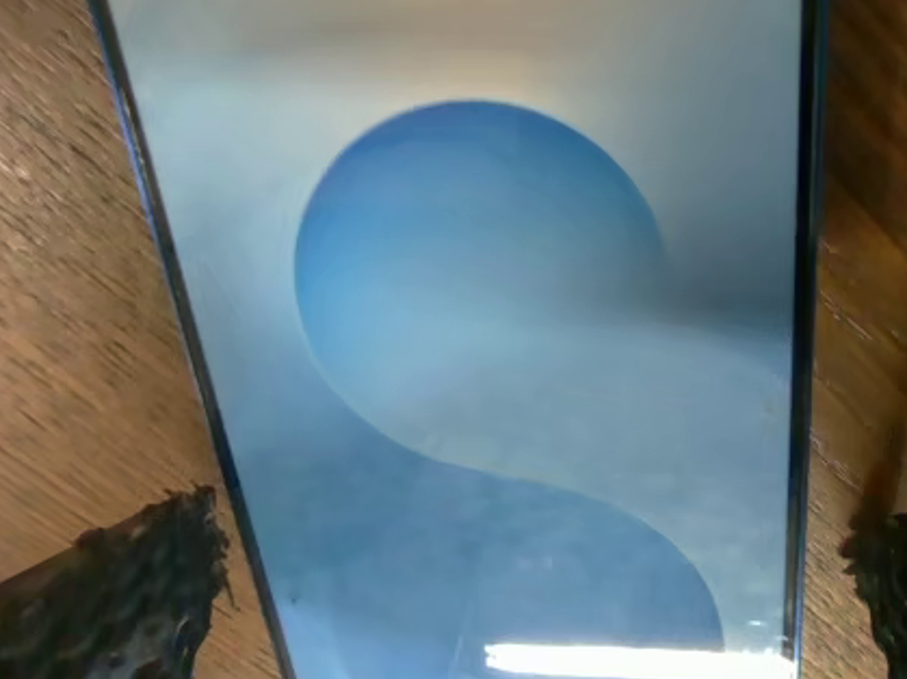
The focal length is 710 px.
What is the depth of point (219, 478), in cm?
10.6
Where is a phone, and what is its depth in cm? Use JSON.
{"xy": [472, 102], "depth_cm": 8.2}
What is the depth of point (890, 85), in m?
0.082
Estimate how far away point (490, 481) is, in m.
0.099
